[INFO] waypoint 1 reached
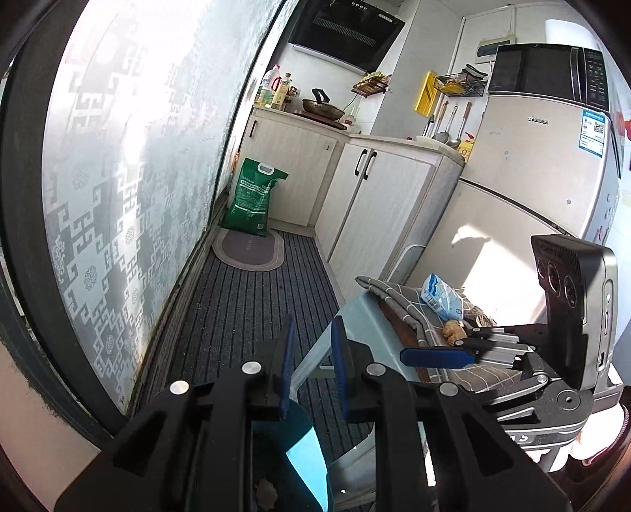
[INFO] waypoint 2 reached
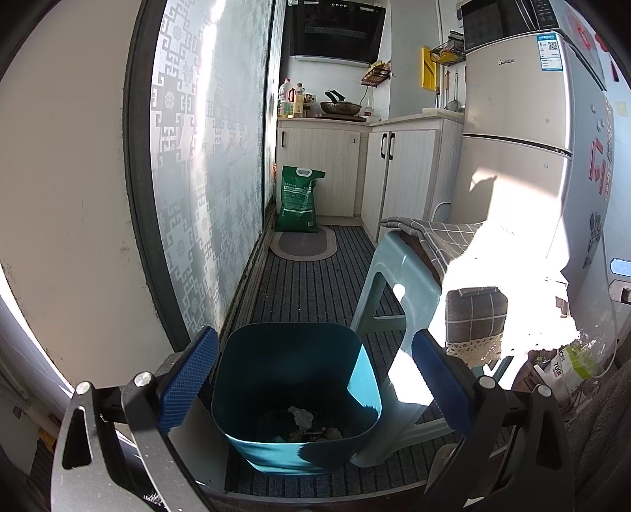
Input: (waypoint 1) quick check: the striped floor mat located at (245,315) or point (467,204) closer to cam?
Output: Of the striped floor mat located at (245,315) and point (467,204), nearest the camera position is point (467,204).
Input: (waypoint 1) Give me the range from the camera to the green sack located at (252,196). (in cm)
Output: The camera sees the green sack located at (252,196) at a depth of 130.1 centimetres.
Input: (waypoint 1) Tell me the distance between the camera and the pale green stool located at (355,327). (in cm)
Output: The scene depth at the pale green stool located at (355,327) is 32.8 centimetres.
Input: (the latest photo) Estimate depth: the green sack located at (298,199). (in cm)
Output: The depth of the green sack located at (298,199) is 147.4 centimetres.
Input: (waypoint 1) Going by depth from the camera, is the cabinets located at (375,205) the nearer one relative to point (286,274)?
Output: Yes
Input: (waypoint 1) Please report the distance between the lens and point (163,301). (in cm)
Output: The camera sees point (163,301) at a depth of 52.0 centimetres.
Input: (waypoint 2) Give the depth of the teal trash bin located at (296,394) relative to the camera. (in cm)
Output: The estimated depth of the teal trash bin located at (296,394) from the camera is 49.2 centimetres.
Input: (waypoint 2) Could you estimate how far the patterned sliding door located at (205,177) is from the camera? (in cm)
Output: The camera is separated from the patterned sliding door located at (205,177) by 43.1 centimetres.
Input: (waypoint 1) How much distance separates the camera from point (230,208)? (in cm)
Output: The z-distance from the camera to point (230,208) is 133.1 centimetres.
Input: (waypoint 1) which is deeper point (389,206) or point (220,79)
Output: Of point (389,206) and point (220,79), the one farther from the camera is point (389,206).
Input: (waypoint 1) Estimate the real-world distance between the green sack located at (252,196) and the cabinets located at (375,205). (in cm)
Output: Between the green sack located at (252,196) and the cabinets located at (375,205), the distance is 73.0 centimetres.
